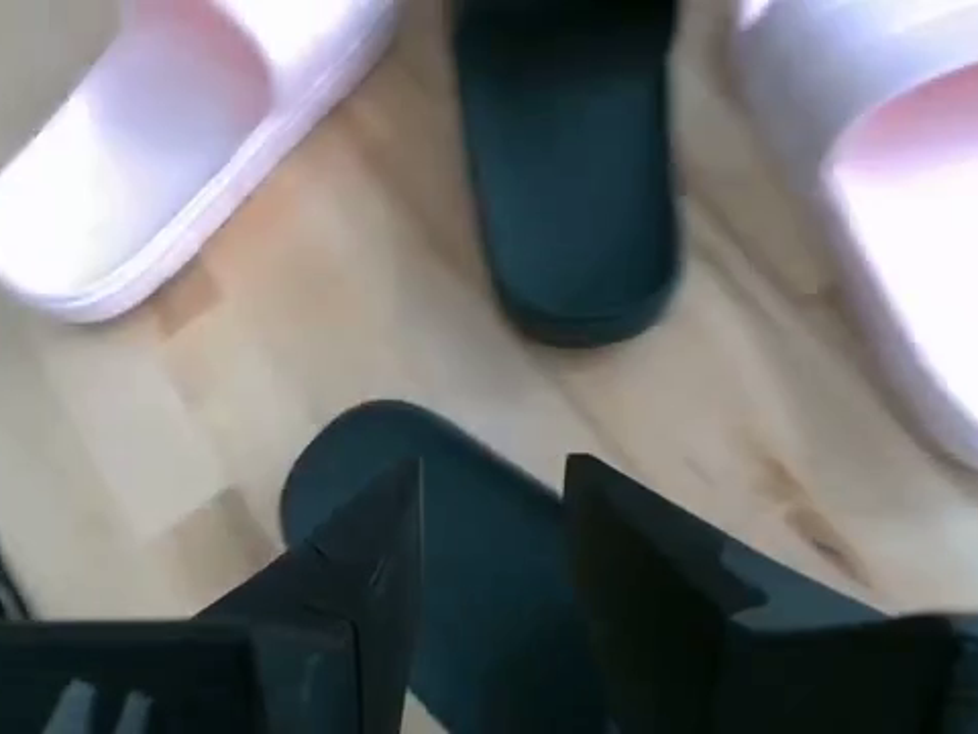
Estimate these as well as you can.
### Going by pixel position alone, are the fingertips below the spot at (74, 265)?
Yes.

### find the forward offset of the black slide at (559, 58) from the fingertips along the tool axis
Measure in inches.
Around 7.9 in forward.

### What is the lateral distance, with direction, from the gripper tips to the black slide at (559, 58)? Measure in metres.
Just about 0.038 m to the right.

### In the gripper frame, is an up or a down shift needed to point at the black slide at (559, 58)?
It's up.

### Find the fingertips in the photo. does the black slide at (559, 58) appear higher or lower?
In the photo, the black slide at (559, 58) appears higher than the fingertips.

